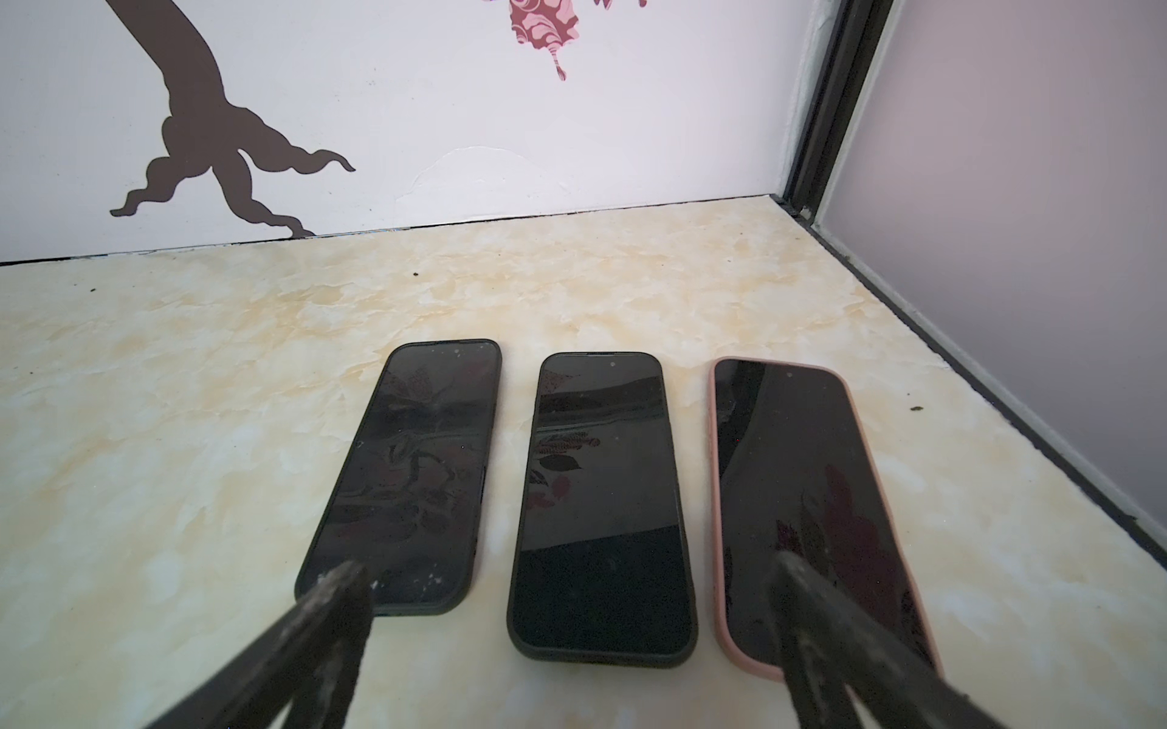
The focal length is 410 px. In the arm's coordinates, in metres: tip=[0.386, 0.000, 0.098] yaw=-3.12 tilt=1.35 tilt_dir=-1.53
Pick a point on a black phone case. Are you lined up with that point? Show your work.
Black phone case: at (391, 609)
Spot straight below the gripper: (574, 690)
Error right in the image ≈ -0.074 m
Error up in the image ≈ 0.025 m
Image right, in the arm's axes = (cos(yaw), sin(yaw)) = (cos(-3.12), sin(-3.12)) = (-1.000, -0.022)
Image up, in the arm's axes = (-sin(yaw), cos(yaw)) = (0.022, -1.000)
Move = error right * image right + error up * image up = -0.074 * (-1.000, -0.022) + 0.025 * (0.022, -1.000) = (0.075, -0.023) m
Goal = tip + move = (0.386, 0.000) + (0.075, -0.023) = (0.461, -0.023) m
Distance to move = sqrt(0.075^2 + (-0.023)^2) = 0.078 m
Lined up (within 0.02 m)? 0.078 >= 0.02, so no
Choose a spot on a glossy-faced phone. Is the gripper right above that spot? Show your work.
Glossy-faced phone: at (796, 484)
Spot straight below the gripper: (574, 690)
Error right in the image ≈ 0.105 m
Error up in the image ≈ 0.068 m
Image right, in the arm's axes = (cos(yaw), sin(yaw)) = (cos(-3.12), sin(-3.12)) = (-1.000, -0.022)
Image up, in the arm's axes = (-sin(yaw), cos(yaw)) = (0.022, -1.000)
Move = error right * image right + error up * image up = 0.105 * (-1.000, -0.022) + 0.068 * (0.022, -1.000) = (-0.104, -0.070) m
Goal = tip + move = (0.386, 0.000) + (-0.104, -0.070) = (0.282, -0.070) m
Distance to move = sqrt((-0.104)^2 + (-0.070)^2) = 0.125 m
Lined up (within 0.02 m)? 0.125 >= 0.02, so no
